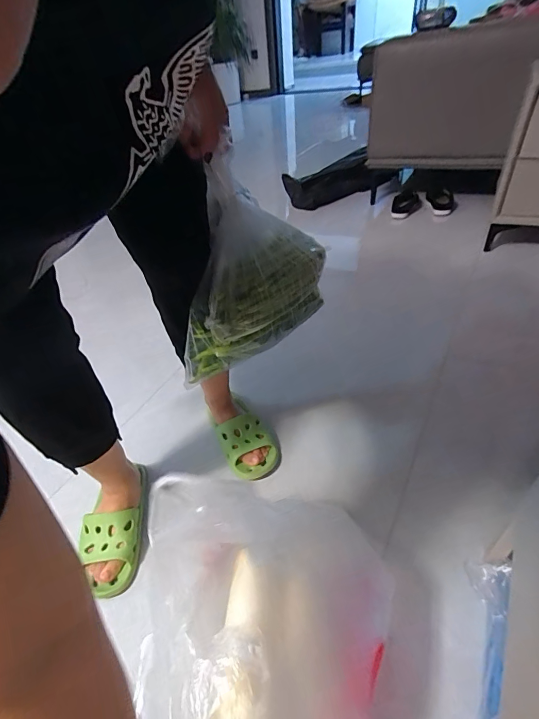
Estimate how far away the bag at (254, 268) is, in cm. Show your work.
Edges: (226, 153), (201, 382)
Real size ≈ 33.4 cm
Size in the image = √((226 - 201)² + (382 - 153)²) = 230 px
Focal length ≈ 380 px
Distance from the camera = focal length × real size / size in the image = 380 × 33.4 / 230 = 55.2 cm
